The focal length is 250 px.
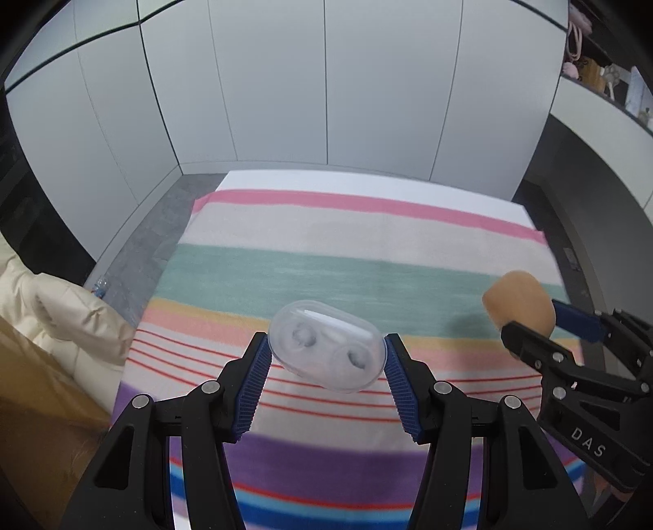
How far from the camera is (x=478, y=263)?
269mm

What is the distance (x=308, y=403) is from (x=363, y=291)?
4.77 inches

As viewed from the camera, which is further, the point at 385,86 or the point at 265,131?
the point at 265,131

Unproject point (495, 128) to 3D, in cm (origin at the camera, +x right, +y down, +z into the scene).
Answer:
(67.3, -57.9, 68.9)

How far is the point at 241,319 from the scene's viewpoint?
9.17 inches

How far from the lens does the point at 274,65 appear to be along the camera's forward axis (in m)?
0.703

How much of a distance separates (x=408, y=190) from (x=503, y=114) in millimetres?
792

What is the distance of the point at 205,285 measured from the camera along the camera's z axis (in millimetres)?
255

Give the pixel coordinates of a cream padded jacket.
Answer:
[61,318]

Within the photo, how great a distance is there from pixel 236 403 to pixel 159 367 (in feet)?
0.641

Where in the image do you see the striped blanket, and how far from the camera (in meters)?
(327, 269), 0.267 meters

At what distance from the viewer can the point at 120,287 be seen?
80.4 centimetres

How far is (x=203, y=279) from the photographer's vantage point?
10.23 inches

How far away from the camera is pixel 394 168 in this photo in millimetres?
1000

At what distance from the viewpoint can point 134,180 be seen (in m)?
0.904

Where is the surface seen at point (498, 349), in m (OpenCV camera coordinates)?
(0.181, 0.077, 0.206)

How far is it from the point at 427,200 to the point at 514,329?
26.2cm

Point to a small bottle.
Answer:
(100, 285)

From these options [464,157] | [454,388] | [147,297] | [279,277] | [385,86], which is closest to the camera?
[454,388]

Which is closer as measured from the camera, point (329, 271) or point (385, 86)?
point (329, 271)

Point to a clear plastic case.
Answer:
(329, 345)
